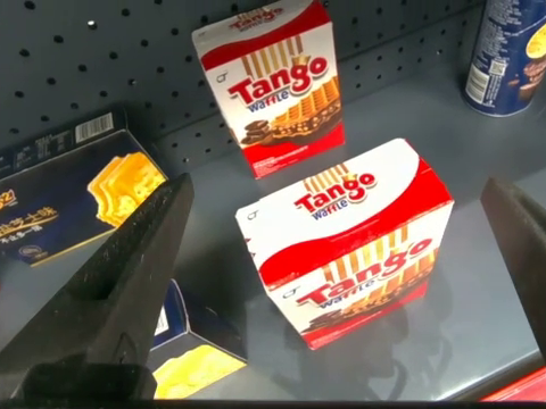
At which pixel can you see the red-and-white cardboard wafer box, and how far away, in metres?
(349, 245), 0.169 metres

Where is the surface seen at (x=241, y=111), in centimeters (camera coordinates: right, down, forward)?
(-2.4, -7.5, 30.7)

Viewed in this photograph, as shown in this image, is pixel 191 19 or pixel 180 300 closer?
pixel 180 300

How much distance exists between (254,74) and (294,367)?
220 millimetres

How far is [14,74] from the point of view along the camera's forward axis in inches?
11.12

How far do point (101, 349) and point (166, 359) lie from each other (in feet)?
0.505

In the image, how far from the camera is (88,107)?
321mm

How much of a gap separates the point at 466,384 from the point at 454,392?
0.010m

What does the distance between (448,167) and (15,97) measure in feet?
1.173

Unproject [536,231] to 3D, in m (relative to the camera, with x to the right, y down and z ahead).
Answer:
(0.068, 0.007, 0.091)

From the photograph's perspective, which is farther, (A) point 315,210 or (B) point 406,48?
(B) point 406,48

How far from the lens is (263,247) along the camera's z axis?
176 millimetres

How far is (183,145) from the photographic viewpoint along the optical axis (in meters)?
0.384

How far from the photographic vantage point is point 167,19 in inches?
11.32

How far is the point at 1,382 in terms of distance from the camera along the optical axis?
2.57 inches

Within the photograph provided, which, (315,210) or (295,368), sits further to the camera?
(295,368)

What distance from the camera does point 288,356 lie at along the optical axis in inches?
11.15

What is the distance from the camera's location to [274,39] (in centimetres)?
26.9
